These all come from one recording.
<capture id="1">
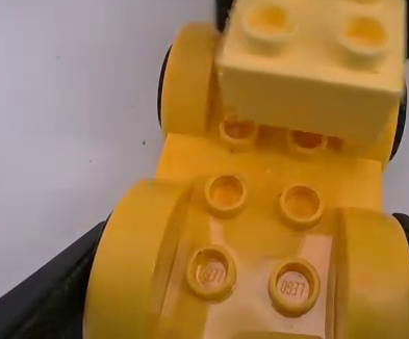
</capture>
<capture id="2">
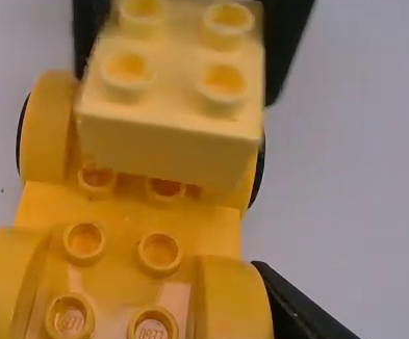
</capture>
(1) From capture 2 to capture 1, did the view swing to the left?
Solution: yes
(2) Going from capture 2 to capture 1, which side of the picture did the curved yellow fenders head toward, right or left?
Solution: right
